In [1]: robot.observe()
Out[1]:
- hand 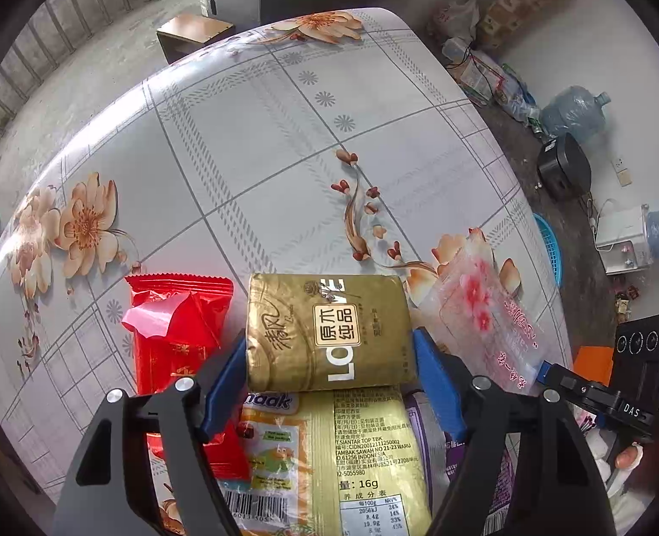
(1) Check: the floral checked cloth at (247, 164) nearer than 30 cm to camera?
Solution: yes
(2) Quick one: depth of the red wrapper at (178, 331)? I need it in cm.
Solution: 10 cm
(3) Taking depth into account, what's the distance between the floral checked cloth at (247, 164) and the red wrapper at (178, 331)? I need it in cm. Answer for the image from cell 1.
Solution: 10 cm
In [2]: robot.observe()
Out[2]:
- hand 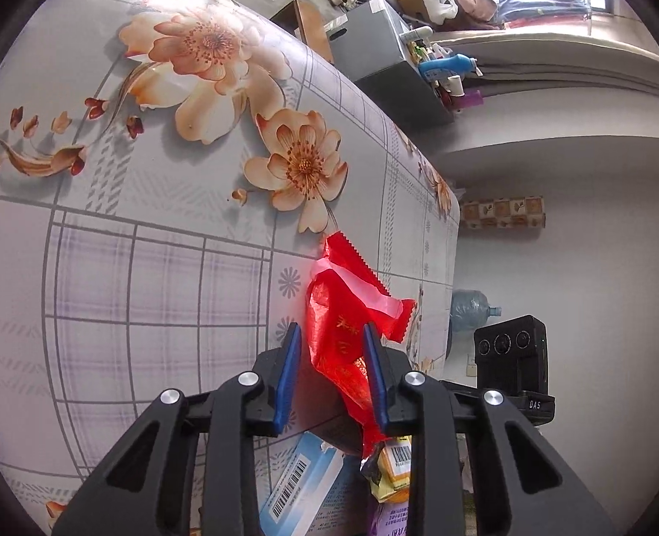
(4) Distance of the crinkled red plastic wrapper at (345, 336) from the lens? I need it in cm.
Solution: 13 cm
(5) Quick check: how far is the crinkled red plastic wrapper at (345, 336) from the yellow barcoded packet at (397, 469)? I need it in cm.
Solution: 8 cm
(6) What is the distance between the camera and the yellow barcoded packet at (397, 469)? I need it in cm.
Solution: 10 cm
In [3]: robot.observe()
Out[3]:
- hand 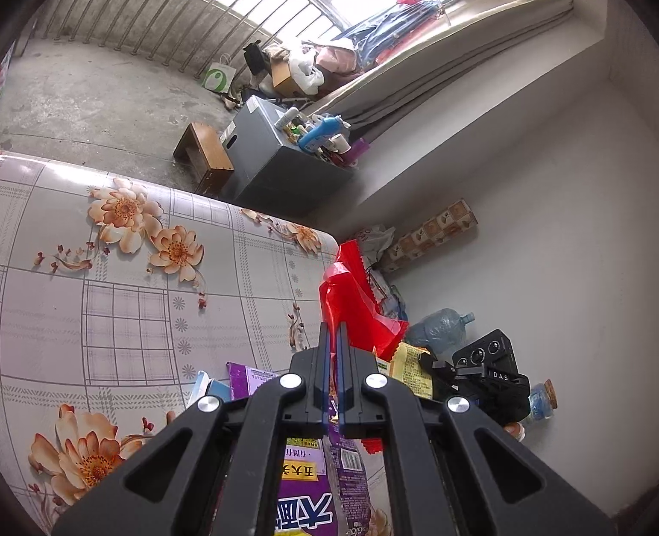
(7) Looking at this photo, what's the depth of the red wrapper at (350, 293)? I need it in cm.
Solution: 14 cm
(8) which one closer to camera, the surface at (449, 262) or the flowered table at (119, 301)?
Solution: the flowered table at (119, 301)
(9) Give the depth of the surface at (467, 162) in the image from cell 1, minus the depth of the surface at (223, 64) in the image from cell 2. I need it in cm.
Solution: 8 cm
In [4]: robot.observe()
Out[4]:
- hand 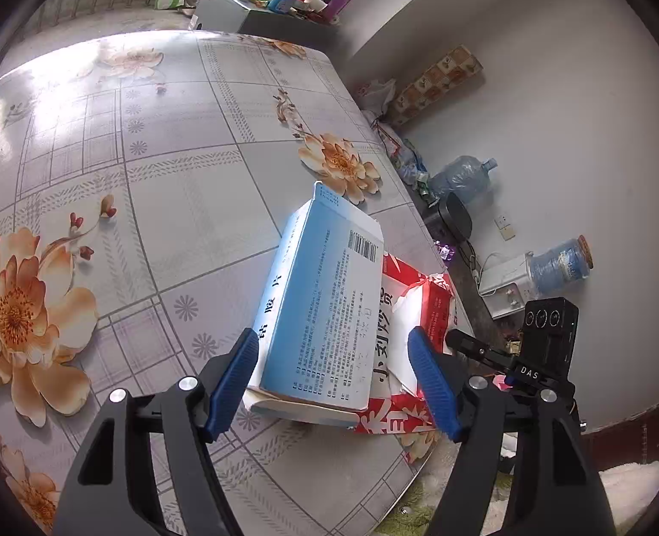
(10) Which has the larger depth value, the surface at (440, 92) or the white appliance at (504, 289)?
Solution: the white appliance at (504, 289)
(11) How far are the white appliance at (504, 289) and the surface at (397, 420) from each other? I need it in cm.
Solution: 158 cm
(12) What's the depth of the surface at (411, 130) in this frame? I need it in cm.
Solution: 155 cm
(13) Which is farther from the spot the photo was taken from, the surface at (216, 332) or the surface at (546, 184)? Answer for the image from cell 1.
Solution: the surface at (546, 184)
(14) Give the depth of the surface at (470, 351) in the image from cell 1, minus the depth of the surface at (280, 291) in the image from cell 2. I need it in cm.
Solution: 3 cm
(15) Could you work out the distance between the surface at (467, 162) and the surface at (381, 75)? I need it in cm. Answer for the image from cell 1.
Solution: 10 cm
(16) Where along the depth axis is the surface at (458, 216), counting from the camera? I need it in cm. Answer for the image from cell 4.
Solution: 120 cm
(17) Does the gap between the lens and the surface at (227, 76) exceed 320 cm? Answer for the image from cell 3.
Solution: no
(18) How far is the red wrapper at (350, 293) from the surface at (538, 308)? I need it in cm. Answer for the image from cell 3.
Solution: 179 cm
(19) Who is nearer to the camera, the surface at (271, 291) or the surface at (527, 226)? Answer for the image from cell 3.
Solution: the surface at (271, 291)
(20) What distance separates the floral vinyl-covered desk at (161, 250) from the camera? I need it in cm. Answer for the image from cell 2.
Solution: 8 cm
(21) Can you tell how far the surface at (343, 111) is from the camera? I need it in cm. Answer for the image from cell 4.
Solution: 32 cm
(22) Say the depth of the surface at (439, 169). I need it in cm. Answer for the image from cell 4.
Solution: 157 cm
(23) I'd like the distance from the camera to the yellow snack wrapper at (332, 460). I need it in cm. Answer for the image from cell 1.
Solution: 9 cm
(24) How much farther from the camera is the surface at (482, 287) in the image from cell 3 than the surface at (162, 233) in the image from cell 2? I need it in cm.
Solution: 145 cm
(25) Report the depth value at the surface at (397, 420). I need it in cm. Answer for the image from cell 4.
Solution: 18 cm
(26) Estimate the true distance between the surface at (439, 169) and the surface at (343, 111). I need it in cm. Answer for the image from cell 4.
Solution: 150 cm
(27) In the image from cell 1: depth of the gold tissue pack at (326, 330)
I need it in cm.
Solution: 11 cm
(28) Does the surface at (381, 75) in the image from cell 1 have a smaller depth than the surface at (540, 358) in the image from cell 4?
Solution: yes
